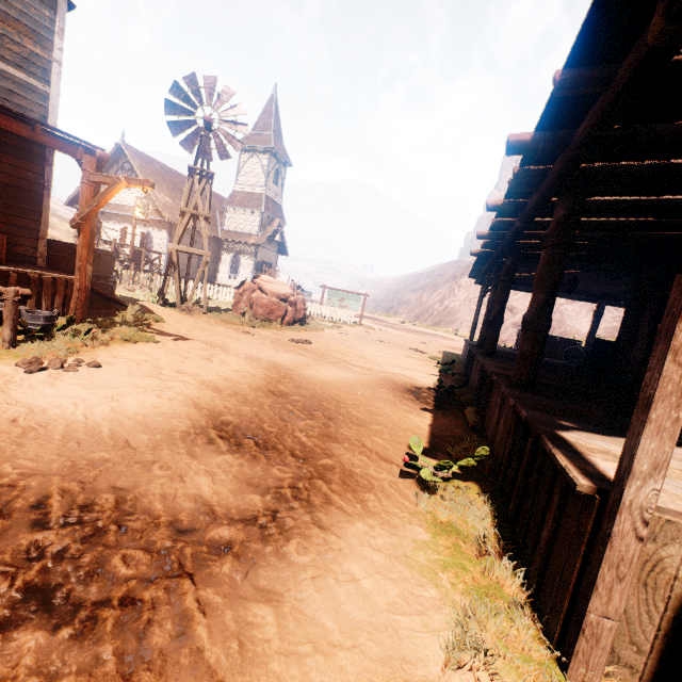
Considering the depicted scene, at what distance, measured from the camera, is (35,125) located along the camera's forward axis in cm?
620

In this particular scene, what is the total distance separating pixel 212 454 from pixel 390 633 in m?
2.13

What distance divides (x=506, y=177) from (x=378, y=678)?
91.3m

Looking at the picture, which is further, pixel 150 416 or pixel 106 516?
pixel 150 416

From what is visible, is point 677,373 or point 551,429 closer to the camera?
point 677,373

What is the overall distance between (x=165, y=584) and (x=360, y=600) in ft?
3.53

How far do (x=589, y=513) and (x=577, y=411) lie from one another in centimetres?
223

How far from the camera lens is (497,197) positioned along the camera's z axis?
76.6 meters

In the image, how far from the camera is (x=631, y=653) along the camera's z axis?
1716 mm

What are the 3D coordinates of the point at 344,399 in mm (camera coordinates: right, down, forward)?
(64, 991, 5820)

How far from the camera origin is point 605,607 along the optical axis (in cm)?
161

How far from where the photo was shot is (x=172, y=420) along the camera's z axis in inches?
149

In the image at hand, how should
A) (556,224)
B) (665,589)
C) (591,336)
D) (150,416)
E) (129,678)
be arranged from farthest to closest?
(591,336) → (556,224) → (150,416) → (665,589) → (129,678)

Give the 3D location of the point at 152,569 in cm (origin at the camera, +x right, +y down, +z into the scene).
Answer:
(-105, 128, 190)

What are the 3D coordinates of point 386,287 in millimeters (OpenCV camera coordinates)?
(9928, -11796, 74750)

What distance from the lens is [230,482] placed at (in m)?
2.86

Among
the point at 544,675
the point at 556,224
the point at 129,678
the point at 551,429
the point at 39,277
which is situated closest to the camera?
the point at 129,678

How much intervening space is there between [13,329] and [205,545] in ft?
16.6

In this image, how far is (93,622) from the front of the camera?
1.57 m

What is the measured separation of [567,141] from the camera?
130 inches

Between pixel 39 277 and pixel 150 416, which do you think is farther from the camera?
pixel 39 277

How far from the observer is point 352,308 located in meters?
23.7

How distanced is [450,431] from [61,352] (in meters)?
5.96
